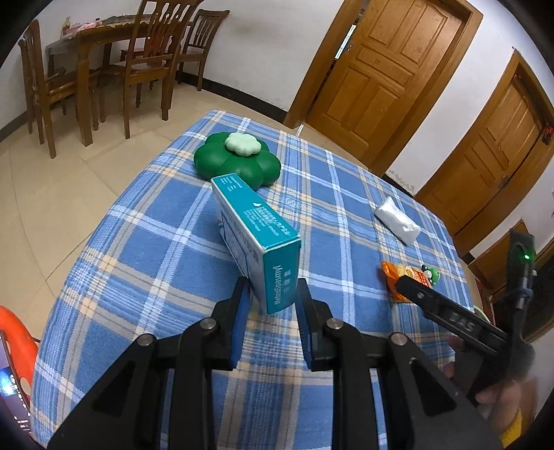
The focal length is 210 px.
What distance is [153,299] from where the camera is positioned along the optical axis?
12.4 cm

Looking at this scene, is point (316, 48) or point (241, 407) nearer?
point (241, 407)

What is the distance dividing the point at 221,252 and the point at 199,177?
0.09 metres

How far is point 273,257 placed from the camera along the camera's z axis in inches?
3.39

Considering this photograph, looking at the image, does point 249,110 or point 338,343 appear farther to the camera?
point 249,110

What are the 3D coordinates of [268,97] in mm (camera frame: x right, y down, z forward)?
(-56, -1174, 1642)

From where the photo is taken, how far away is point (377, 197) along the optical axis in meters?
0.33

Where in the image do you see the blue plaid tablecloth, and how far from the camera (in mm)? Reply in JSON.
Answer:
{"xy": [145, 242], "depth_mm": 145}

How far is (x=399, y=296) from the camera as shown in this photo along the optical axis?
18.8 cm

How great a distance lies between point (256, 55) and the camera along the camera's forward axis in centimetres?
139.0

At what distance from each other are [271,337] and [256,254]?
0.08 m

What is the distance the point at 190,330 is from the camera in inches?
2.70

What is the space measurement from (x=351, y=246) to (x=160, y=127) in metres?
1.46

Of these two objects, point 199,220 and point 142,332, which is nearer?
point 142,332

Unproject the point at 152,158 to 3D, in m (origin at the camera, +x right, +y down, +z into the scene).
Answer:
(-0.669, -0.388, 0.986)

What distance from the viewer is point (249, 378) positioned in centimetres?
11.4

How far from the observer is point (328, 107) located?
1.75 m

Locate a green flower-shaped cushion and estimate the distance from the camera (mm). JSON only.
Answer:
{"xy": [237, 159], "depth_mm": 203}

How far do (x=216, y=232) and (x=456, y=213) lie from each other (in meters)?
2.49
